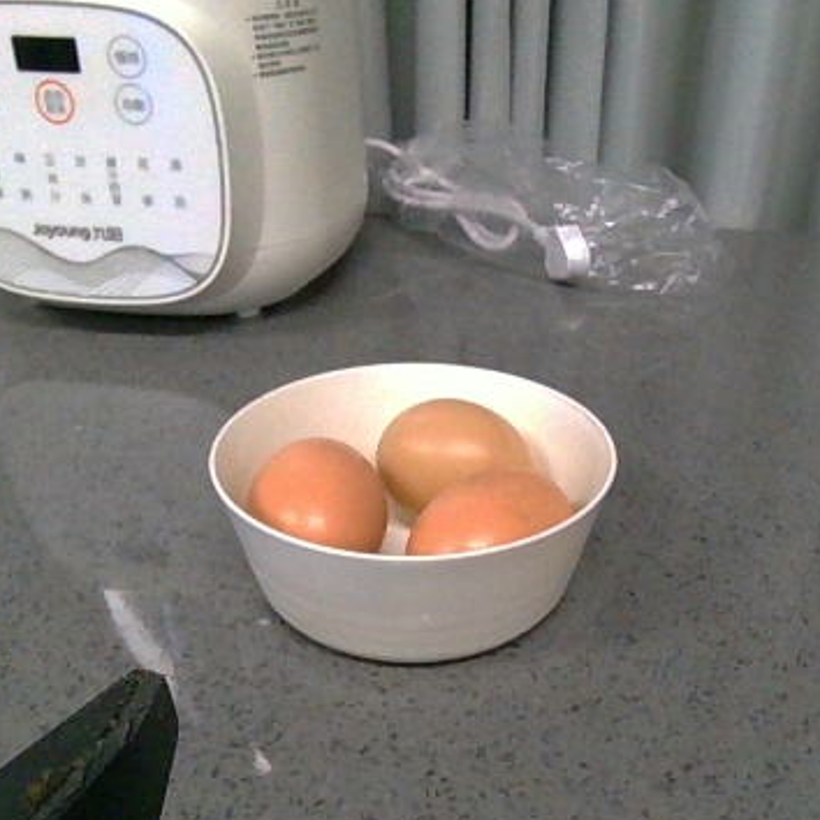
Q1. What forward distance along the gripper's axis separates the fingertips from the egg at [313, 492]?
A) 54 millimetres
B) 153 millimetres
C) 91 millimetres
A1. B

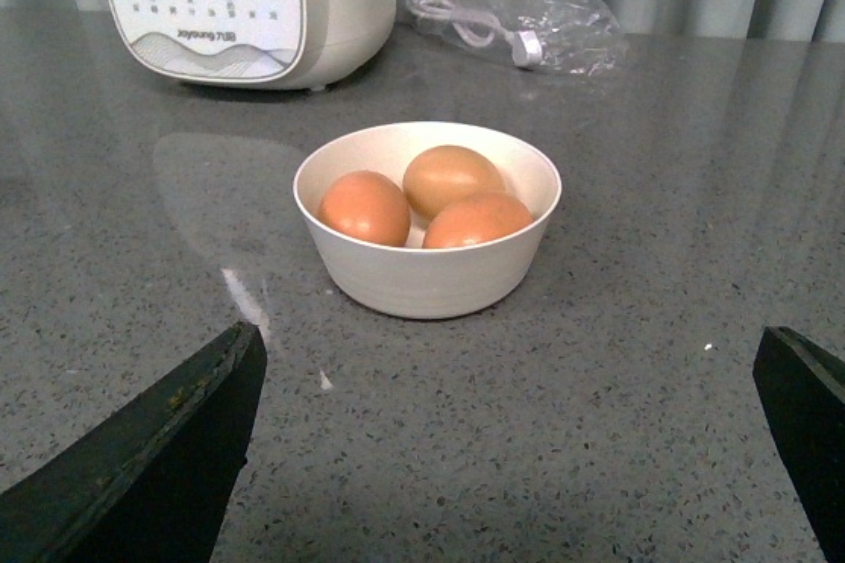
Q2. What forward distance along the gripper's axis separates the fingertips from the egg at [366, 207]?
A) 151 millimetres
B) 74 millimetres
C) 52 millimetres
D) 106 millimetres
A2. A

